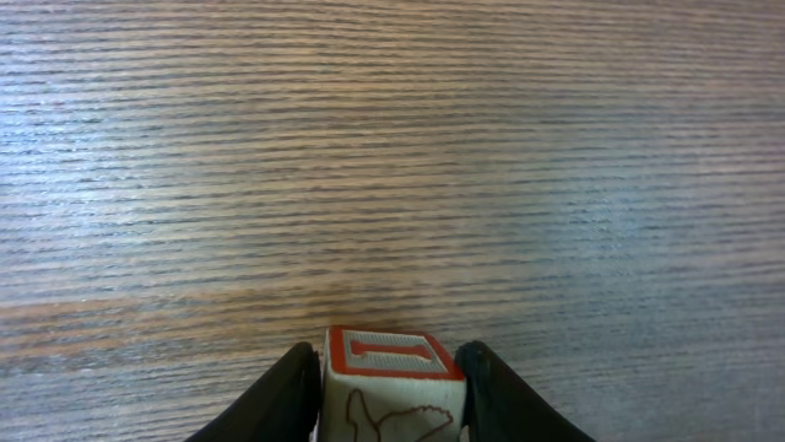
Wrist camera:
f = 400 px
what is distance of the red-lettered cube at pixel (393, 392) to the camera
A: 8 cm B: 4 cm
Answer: A
